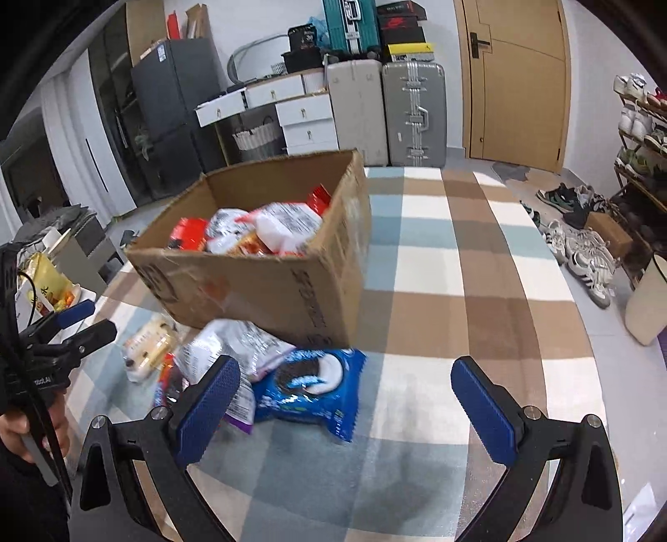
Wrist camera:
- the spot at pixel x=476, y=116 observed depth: 65.7 in.
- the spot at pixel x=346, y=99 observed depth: 53.2 in.
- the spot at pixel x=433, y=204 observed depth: 14.2 in.
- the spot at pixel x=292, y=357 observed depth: 7.3 in.
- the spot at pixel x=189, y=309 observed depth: 8.6 in.
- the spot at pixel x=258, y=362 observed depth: 7.1 in.
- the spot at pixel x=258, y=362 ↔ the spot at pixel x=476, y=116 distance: 98.1 in.
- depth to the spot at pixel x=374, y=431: 6.4 in.
